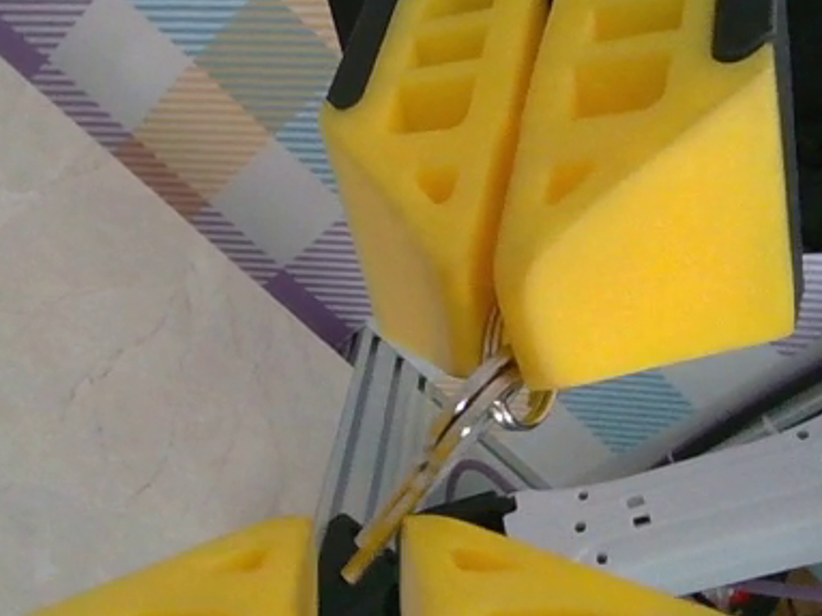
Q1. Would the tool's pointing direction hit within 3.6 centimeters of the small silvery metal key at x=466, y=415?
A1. yes

